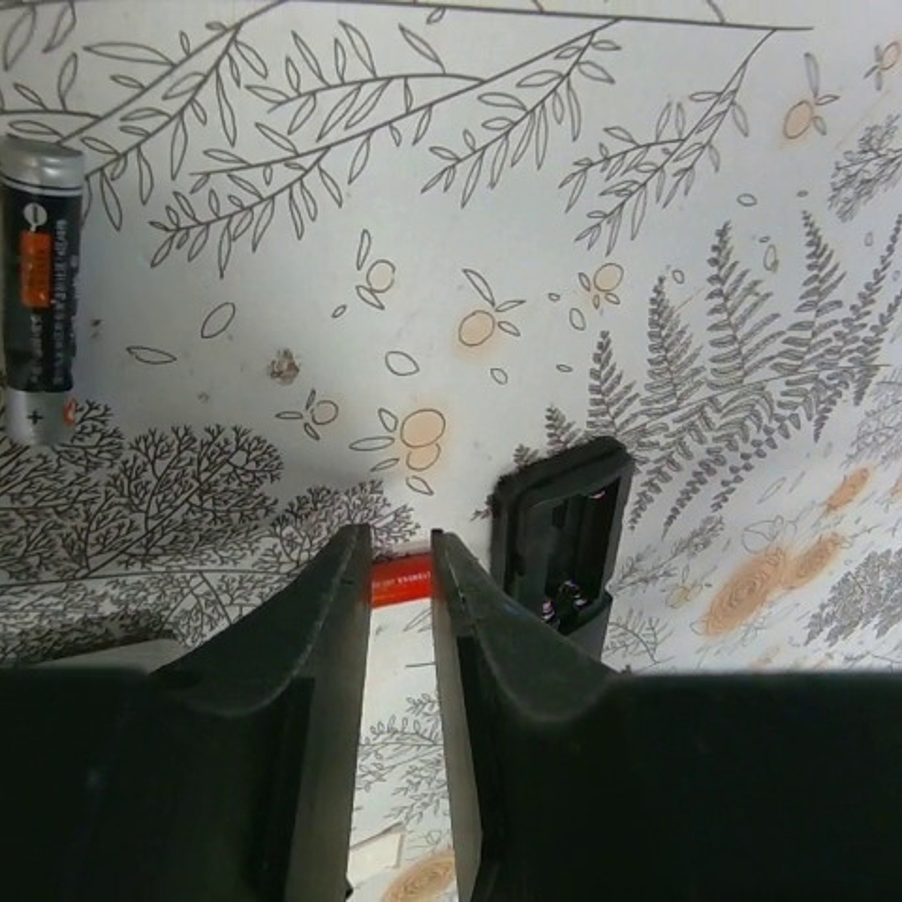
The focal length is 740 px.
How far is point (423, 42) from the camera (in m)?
0.114
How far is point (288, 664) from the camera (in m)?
0.080
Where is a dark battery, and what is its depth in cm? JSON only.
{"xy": [42, 295], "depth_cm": 9.8}
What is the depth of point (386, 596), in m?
0.172
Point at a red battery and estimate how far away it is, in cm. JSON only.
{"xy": [399, 574], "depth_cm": 17.2}
